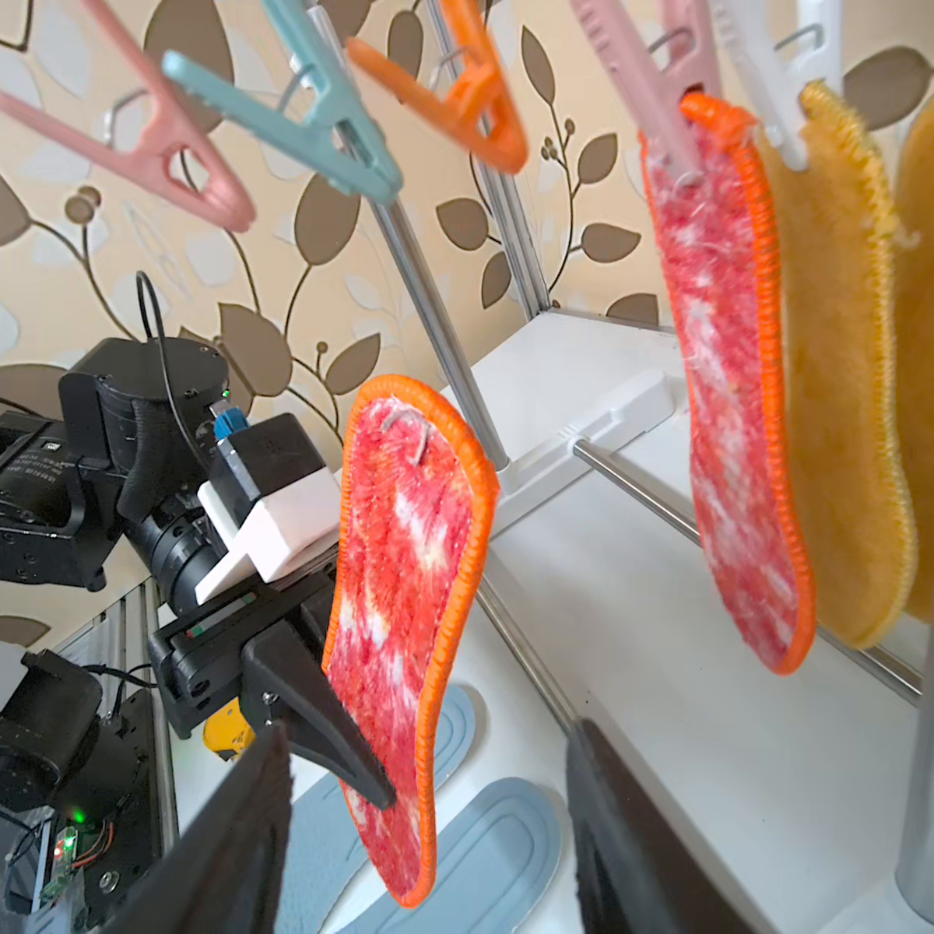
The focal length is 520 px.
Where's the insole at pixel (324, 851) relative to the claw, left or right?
left
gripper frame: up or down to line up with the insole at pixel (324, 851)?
down
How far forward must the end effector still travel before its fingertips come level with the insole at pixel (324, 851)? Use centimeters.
15.3
